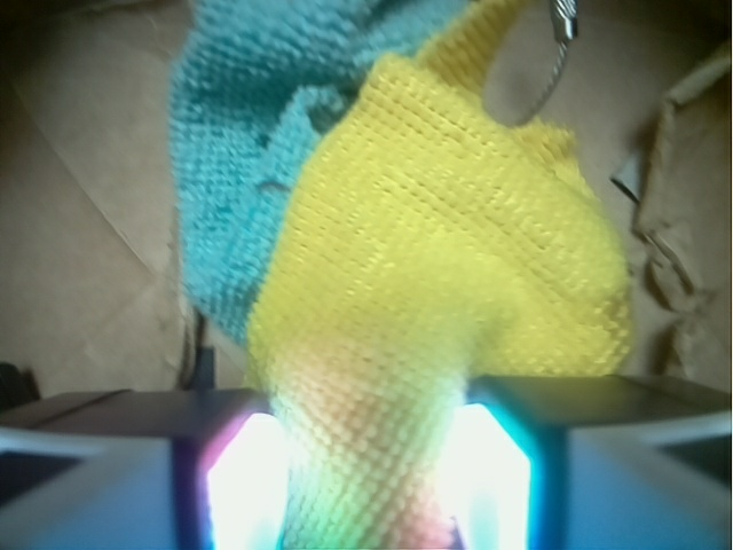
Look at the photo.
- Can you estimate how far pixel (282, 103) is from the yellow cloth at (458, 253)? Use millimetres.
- The estimated distance from pixel (282, 103) to the yellow cloth at (458, 253) is 42mm.
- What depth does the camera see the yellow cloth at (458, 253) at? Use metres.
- The camera sees the yellow cloth at (458, 253) at a depth of 0.066m.
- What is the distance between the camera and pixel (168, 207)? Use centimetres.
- Measured from the camera, pixel (168, 207) is 8.8cm away.
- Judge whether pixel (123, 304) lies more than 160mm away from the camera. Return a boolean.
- False
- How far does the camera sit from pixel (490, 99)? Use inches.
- The z-distance from the camera to pixel (490, 99) is 3.5in.
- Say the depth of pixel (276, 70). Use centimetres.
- Pixel (276, 70) sits 6.3cm from the camera.
